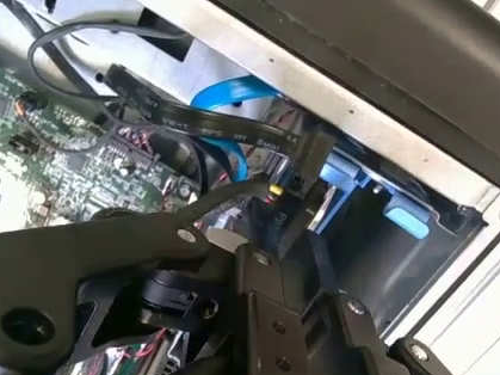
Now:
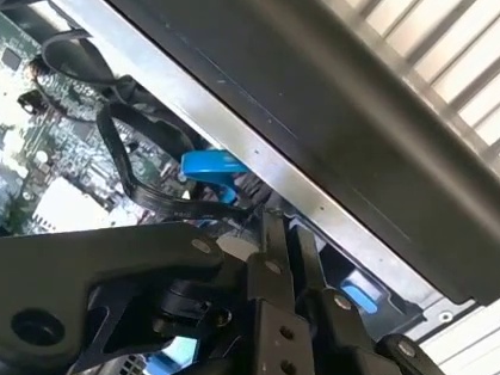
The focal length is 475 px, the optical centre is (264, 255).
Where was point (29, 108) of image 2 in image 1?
[20, 148]
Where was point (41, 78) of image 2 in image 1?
[29, 113]
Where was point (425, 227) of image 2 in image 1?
[466, 108]
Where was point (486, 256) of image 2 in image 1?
out of view
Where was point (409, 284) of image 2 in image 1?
[462, 184]
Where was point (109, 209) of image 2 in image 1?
hidden
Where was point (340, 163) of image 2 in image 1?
[363, 52]
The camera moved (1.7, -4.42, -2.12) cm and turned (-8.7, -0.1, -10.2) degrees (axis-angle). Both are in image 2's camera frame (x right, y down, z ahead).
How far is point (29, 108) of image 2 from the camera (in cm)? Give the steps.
Same point in image 1: (20, 148)
Lens distortion: small
With the camera's turn undone = (20, 148) rotated by (8.7, 0.1, 10.2) degrees = (38, 25)
Disparity in y = 25 - 108 = -83 px
Pixels from centre = 25 - 255 = -230 px
Depth = (focal length * move down - pixels from centre * move ahead) / disparity = (475 * (-4.42) - (-230) * (-2.12)) / (-83) = (-2099.5 - 487.6) / (-83) = -2587.1 / (-83) = 31.2 cm
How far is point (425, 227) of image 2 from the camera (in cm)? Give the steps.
Same point in image 1: (466, 108)
Lens distortion: small
With the camera's turn undone = (466, 108) rotated by (8.7, 0.1, 10.2) degrees = (509, 66)
Disparity in y = 66 - 227 = -161 px
Pixels from centre = 66 - 255 = -189 px
Depth = (focal length * move down - pixels from centre * move ahead) / disparity = (475 * (-4.42) - (-189) * (-2.12)) / (-161) = (-2099.5 - 400.68) / (-161) = -2500.18 / (-161) = 15.5 cm
